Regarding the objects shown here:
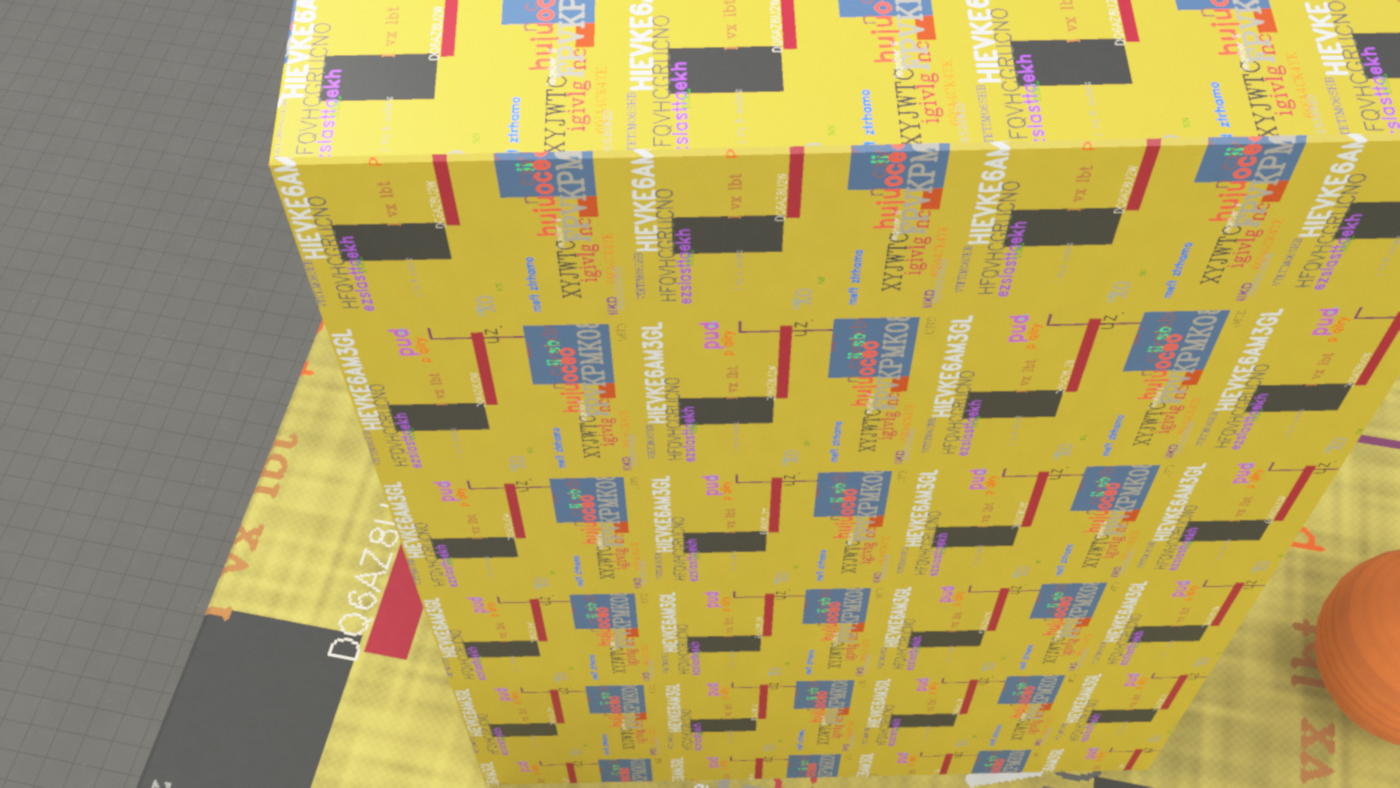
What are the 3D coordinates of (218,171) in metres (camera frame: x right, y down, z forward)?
(-0.407, -0.188, 1.409)

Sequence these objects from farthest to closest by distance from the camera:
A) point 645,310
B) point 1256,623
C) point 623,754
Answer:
point 1256,623 → point 623,754 → point 645,310

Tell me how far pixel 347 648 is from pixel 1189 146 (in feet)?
1.100

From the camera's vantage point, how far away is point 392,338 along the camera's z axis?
0.290 m

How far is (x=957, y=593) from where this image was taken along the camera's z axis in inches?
15.03

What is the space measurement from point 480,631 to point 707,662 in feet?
0.189

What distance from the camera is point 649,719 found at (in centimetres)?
44.4

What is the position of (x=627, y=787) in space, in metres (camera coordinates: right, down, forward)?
(-0.021, 0.114, 0.485)

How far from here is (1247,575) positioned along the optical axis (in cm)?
37.7

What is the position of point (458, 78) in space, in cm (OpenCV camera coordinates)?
(-3.7, -4.9, 25.8)

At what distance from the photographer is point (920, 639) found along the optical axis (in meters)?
0.403

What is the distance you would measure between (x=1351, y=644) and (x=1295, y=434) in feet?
0.540

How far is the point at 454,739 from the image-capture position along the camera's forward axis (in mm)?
493

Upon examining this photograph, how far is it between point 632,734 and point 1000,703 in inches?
3.90

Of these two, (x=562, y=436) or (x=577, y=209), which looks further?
(x=562, y=436)

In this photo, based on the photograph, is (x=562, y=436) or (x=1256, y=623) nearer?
(x=562, y=436)

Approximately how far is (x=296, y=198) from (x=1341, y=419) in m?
0.199

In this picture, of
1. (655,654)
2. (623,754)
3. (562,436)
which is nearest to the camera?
(562,436)

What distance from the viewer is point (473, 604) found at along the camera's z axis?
0.381 meters

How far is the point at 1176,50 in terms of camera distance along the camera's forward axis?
0.853 ft

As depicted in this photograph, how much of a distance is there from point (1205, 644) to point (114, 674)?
0.936 m

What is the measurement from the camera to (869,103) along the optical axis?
25.5cm

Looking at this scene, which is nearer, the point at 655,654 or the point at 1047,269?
the point at 1047,269
